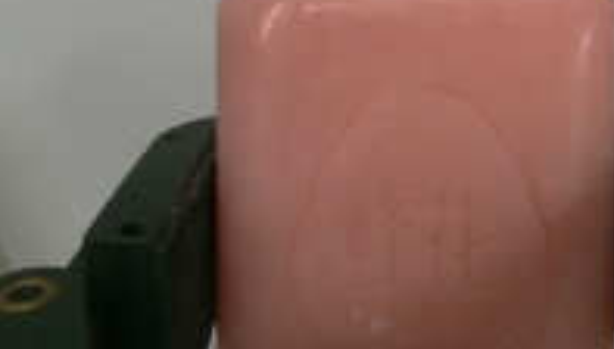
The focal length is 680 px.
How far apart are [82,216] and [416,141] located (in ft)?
0.39

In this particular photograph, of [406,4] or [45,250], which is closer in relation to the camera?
[406,4]

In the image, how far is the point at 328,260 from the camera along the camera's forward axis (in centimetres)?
8.1

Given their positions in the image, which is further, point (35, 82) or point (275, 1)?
point (35, 82)

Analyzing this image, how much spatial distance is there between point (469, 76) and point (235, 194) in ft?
0.10

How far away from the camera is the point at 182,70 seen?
18.4 centimetres

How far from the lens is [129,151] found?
0.18 meters

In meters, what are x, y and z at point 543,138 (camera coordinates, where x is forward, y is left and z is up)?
(0.079, -0.028, 0.004)

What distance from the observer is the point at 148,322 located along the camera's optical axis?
71mm

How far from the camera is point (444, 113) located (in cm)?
7.9

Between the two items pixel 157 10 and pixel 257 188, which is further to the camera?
pixel 157 10

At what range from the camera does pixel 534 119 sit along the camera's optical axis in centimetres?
7.9

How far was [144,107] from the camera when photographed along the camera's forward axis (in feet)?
0.59

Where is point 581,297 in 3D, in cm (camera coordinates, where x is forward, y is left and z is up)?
(8.2, -3.3, -1.5)

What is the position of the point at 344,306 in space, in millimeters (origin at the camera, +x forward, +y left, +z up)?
(82, -5, -16)

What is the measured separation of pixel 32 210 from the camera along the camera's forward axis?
17.4 cm

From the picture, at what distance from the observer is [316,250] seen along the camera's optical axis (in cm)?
8.1

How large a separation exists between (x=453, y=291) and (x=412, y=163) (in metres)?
0.02
